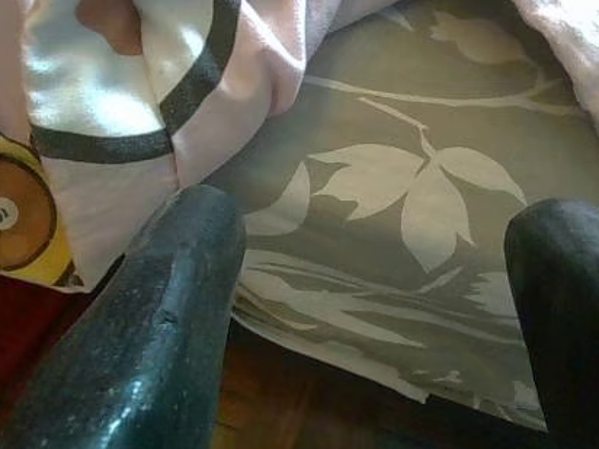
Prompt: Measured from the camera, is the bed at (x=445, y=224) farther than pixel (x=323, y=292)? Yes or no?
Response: No

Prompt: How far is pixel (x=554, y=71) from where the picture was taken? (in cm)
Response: ~24.1 centimeters

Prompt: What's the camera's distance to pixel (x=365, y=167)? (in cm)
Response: ~25.2 centimeters

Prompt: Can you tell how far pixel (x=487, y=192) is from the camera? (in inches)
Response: ~9.7 inches

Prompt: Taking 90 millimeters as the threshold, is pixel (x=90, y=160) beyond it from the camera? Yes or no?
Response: Yes

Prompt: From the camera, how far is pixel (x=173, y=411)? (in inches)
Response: ~2.4 inches

